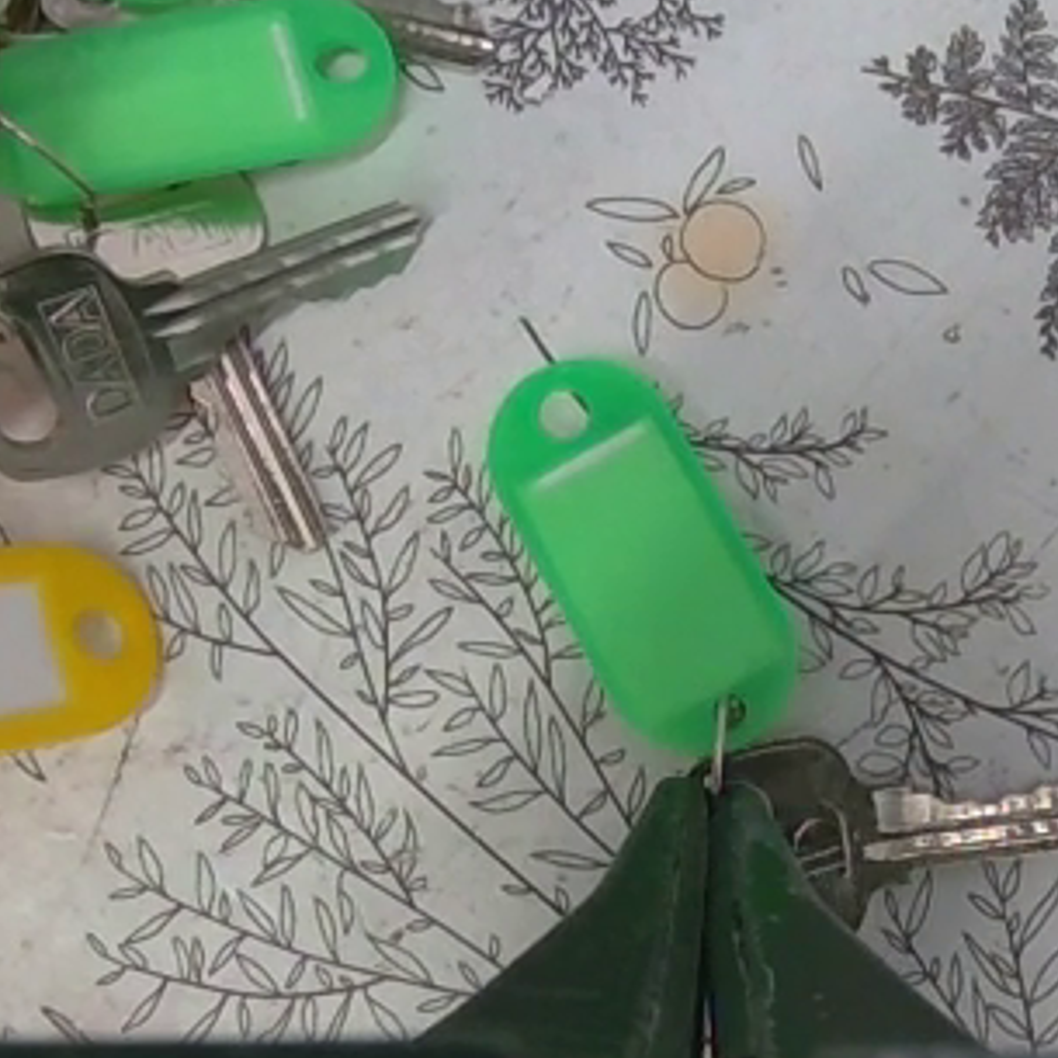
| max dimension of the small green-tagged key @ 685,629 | 0.049 meters |
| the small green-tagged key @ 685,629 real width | 0.021 meters |
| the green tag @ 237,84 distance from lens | 0.152 meters |
